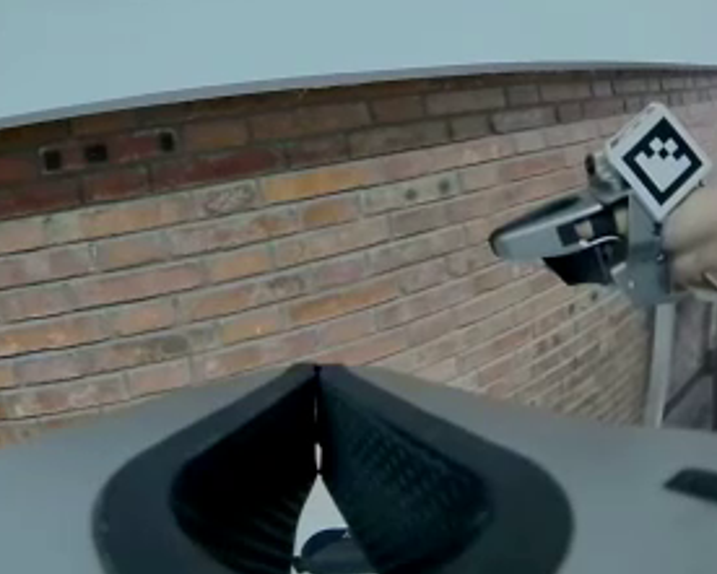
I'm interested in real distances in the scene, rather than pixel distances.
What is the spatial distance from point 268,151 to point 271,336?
34.3 centimetres

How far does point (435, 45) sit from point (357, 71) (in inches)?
6.45

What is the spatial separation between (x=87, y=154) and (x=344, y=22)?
475mm

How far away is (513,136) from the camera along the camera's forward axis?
0.878 m

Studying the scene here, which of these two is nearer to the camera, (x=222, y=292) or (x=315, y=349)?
(x=222, y=292)

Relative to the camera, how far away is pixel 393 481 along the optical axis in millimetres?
90

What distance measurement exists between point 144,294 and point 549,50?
936 mm

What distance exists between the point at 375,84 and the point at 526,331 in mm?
730

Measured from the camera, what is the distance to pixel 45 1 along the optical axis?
321 mm

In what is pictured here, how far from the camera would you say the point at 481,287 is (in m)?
0.930

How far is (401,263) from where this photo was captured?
81.9 cm

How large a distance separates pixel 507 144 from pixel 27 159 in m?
0.995

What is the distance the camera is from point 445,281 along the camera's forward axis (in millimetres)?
878

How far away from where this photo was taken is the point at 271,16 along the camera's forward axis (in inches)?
18.06

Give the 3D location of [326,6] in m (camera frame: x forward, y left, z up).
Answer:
(0.487, 0.039, 0.417)

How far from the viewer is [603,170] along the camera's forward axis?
0.312m

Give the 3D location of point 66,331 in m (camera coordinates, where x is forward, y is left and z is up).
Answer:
(0.580, 0.491, -0.102)

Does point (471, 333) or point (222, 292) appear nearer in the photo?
point (222, 292)

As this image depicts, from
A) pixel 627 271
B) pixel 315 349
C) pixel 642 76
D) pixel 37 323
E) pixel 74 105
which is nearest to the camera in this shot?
pixel 627 271

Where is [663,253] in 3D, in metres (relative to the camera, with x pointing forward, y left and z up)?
(0.295, -0.253, 0.014)

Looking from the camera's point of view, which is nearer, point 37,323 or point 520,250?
point 520,250

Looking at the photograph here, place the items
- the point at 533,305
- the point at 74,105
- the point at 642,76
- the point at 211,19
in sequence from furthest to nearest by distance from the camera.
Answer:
the point at 642,76 > the point at 533,305 > the point at 211,19 > the point at 74,105

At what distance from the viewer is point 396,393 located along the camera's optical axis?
0.102 meters
